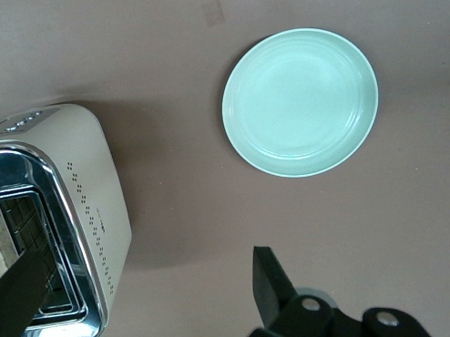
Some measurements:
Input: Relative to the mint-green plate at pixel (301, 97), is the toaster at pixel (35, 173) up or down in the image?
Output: down
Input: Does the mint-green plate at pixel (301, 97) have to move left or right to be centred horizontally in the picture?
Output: left
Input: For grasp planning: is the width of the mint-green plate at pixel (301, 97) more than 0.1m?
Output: yes
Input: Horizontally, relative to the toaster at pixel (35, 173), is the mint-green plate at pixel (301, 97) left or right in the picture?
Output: right
